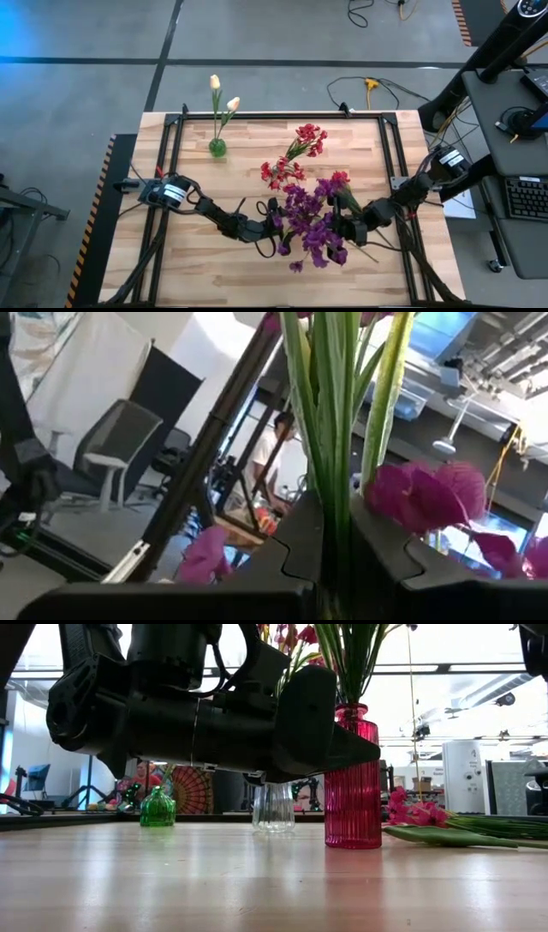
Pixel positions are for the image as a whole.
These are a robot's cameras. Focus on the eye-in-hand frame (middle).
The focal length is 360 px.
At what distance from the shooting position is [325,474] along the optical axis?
0.316 feet

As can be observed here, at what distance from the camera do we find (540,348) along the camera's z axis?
273.2 centimetres

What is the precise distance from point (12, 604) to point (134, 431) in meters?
1.166

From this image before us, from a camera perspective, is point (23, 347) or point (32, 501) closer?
point (32, 501)

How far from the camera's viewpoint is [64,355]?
2.842m

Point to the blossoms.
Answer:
[427, 495]

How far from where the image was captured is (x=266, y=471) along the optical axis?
2.649 meters

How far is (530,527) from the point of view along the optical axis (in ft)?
14.228

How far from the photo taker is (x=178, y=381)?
3771mm

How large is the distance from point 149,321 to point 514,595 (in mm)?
3904

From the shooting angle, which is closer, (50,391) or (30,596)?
(30,596)

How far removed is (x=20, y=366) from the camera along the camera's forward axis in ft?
8.190

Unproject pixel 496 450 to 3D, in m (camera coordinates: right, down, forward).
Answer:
(2.905, -0.200, 4.497)

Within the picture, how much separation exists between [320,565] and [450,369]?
11.679 feet

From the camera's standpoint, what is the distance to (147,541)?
2.015 ft

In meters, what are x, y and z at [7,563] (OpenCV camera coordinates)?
(-1.533, 0.563, 2.232)

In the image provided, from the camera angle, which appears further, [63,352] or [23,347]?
[63,352]
